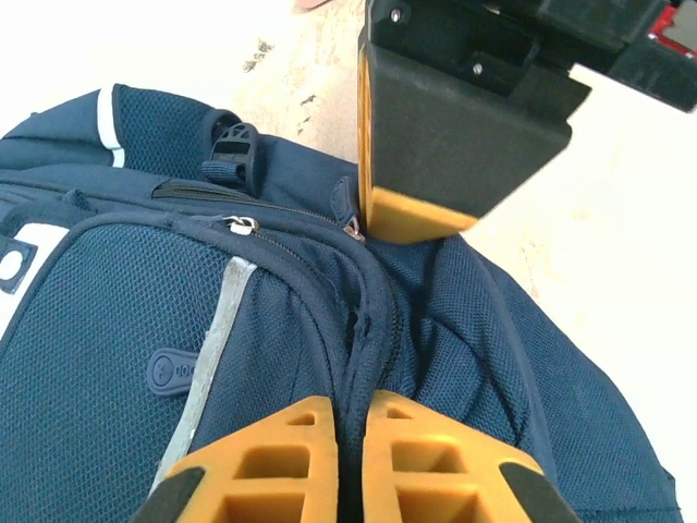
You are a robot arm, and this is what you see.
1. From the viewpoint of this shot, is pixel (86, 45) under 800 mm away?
yes
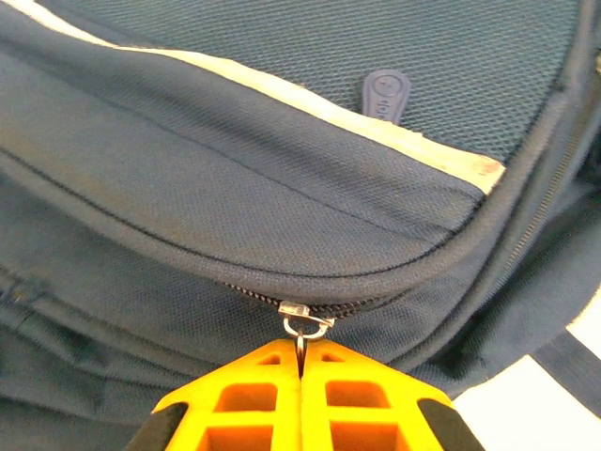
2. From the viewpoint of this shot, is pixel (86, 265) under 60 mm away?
no
